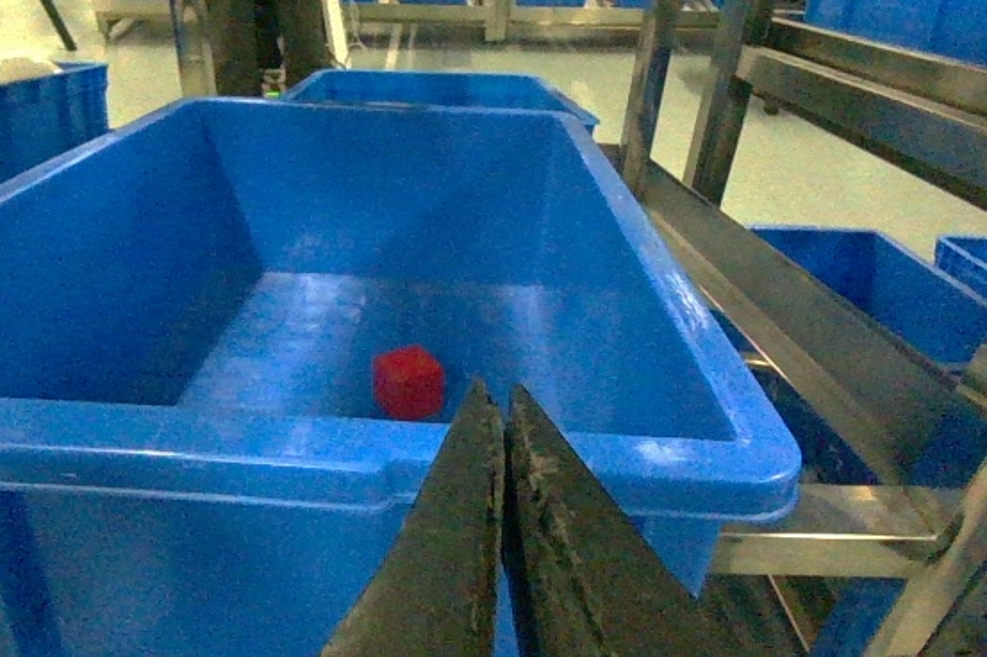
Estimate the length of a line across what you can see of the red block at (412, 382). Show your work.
Physical size ≈ 4.8 cm
Edges: (373, 382), (445, 382)
Size in pixels = 445 - 373 = 72 px
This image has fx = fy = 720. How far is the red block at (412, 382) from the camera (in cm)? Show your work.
Depth = focal length * physical size / size in pixels = 720 * 4.8 / 72 = 48.0 cm
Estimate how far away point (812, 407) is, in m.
0.57
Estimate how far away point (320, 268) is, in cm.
70.0
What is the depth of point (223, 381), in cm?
53.3
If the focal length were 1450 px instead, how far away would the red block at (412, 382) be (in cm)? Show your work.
Depth = focal length * physical size / size in pixels = 1450 * 4.8 / 72 = 96.7 cm
